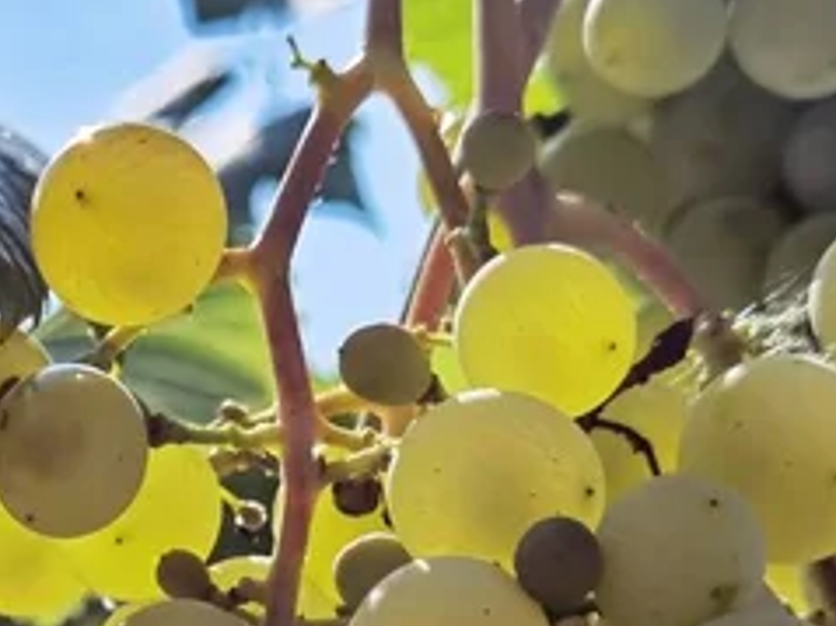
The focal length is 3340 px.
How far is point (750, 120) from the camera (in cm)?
33.0
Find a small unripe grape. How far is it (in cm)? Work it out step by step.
Location: (68, 449)
Edge pixels: (43, 533), (89, 368)
Span in pixels = √((89 − 43)² + (533 − 368)²) = 171 px
Actual span ≈ 1.2 cm
Distance = focal length × actual span ÷ span in pixels = 3340 × 1.2 ÷ 171 = 23.4 cm
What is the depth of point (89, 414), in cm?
23.4
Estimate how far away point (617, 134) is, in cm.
34.0
